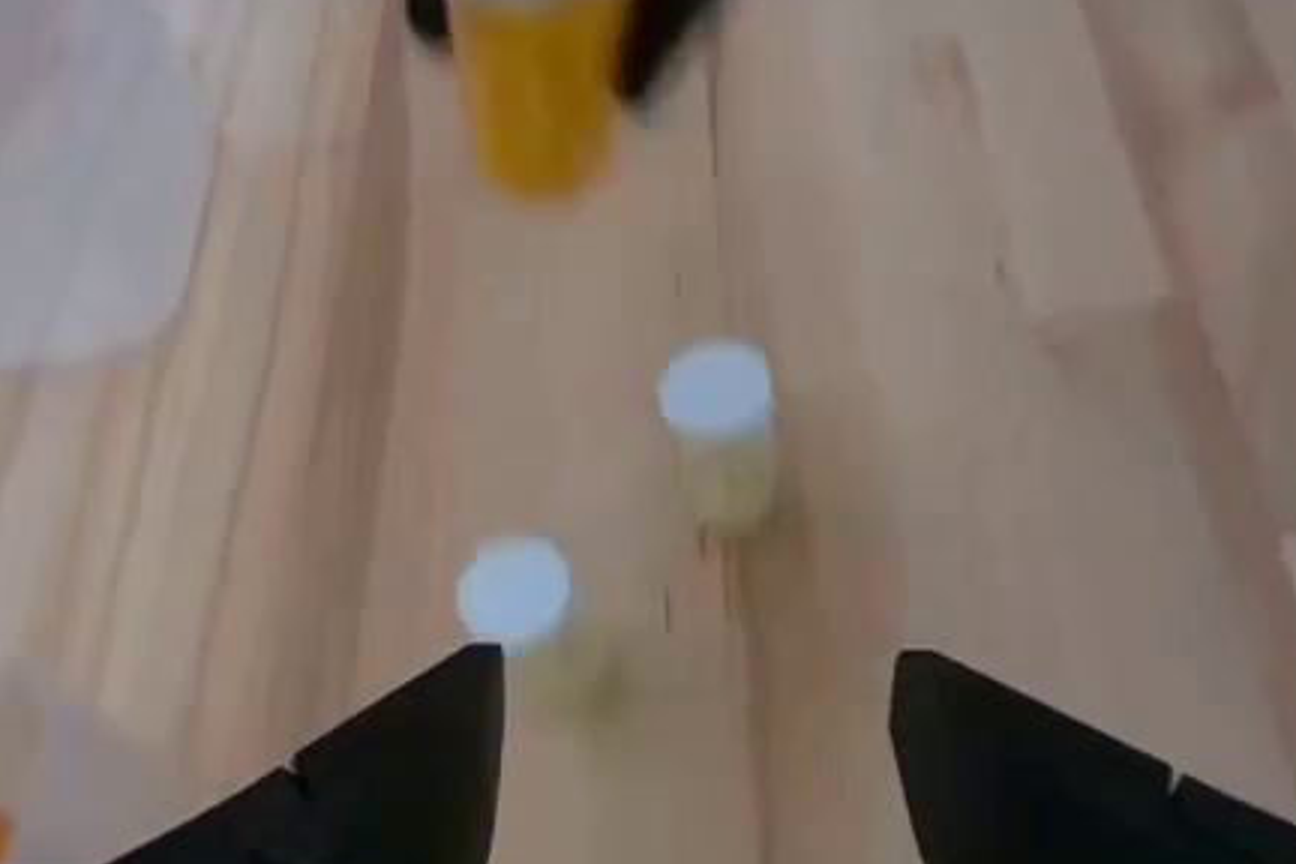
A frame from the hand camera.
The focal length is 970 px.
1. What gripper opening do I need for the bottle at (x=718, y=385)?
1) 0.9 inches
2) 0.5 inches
1)
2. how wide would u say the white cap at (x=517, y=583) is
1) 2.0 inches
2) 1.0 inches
2)
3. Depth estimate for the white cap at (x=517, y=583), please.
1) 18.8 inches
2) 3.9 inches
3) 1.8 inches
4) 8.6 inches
4)
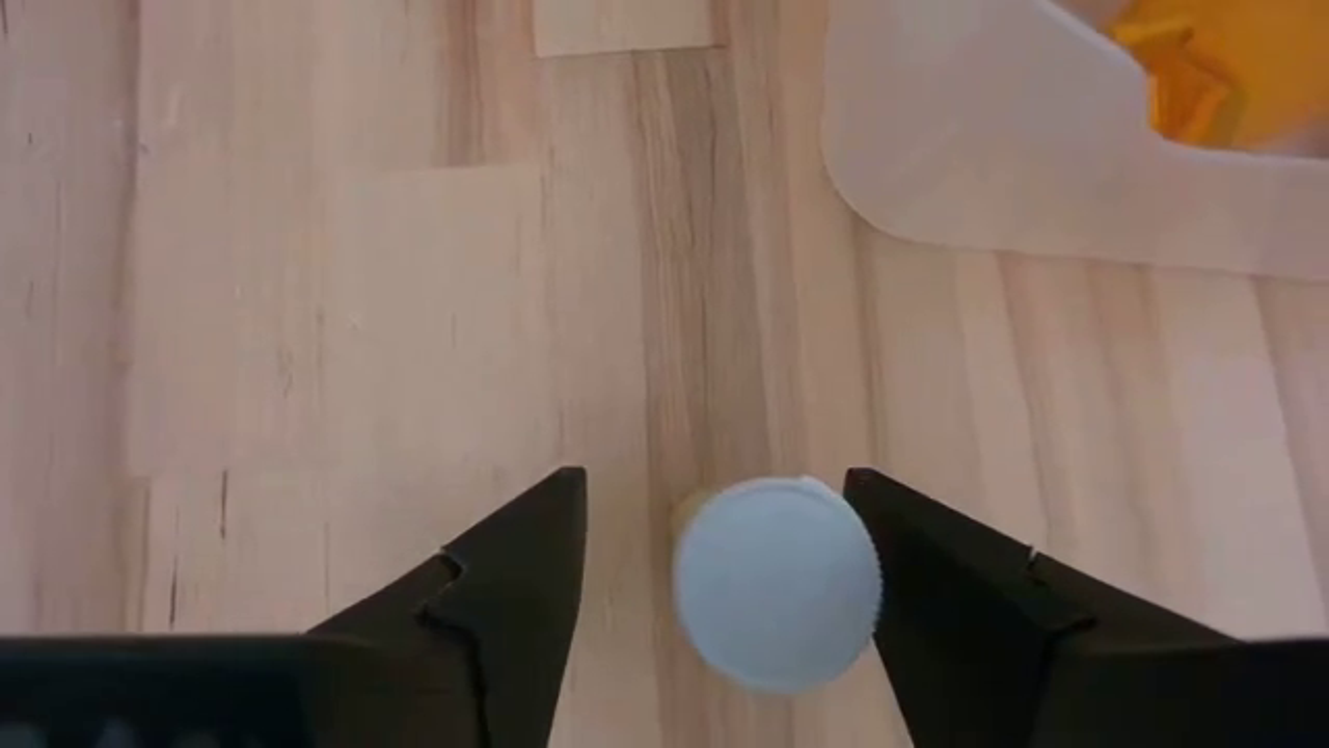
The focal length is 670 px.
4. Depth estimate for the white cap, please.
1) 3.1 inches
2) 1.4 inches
1)
